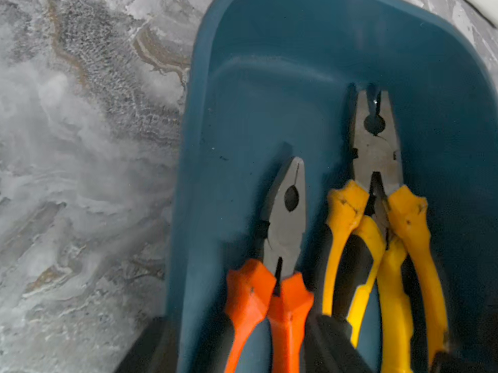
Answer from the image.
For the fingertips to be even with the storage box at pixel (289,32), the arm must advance 129 mm.
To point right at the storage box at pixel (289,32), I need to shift 25 mm right and 56 mm up.
